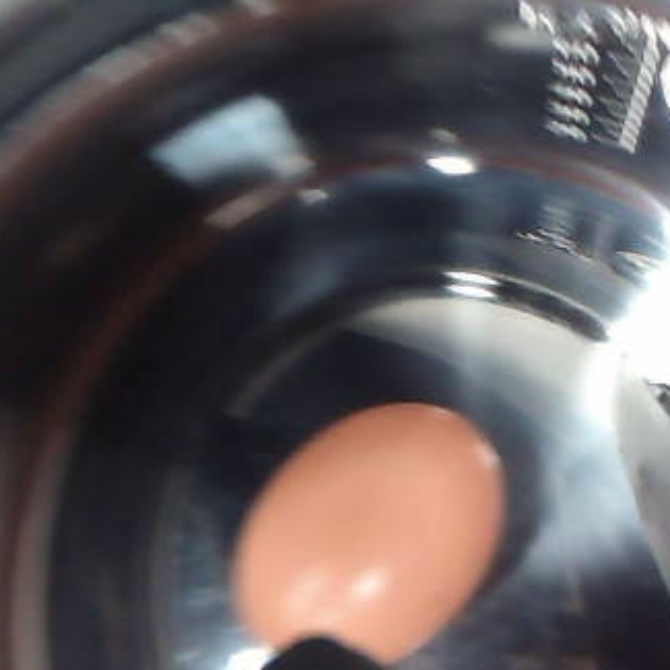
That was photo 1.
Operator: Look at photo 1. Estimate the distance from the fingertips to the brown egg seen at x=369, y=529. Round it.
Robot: The gap is 5cm.
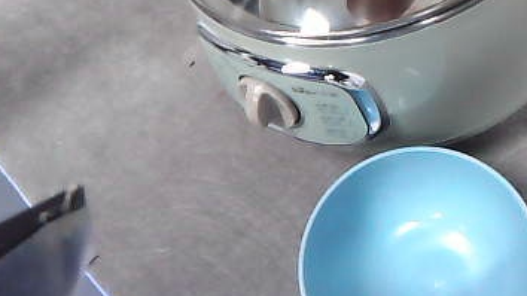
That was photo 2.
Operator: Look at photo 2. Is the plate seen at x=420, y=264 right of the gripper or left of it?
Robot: Easy: right.
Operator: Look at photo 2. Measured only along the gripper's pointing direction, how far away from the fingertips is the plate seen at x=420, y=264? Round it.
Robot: Estimated 19cm.
